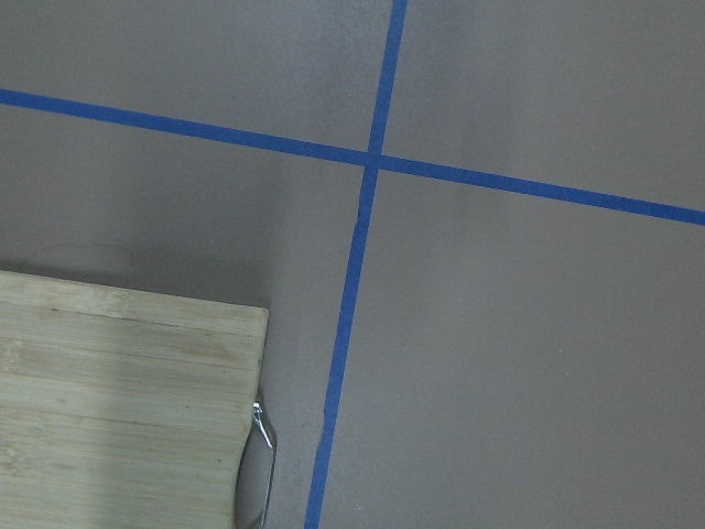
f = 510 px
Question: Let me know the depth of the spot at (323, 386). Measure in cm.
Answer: The camera is 35.9 centimetres from the spot at (323, 386).

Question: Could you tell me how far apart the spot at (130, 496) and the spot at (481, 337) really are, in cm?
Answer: Somewhere around 26.2 centimetres.

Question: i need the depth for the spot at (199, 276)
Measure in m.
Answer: The depth is 0.356 metres.

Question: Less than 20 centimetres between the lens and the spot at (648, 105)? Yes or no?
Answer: No.

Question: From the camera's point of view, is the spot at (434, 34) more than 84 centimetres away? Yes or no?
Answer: No.

